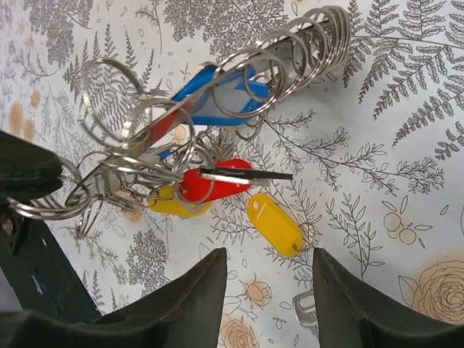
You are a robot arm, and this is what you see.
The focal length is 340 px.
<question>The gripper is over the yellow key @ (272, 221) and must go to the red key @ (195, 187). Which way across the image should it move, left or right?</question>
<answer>left</answer>
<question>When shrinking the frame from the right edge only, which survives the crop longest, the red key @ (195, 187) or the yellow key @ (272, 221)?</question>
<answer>the red key</answer>
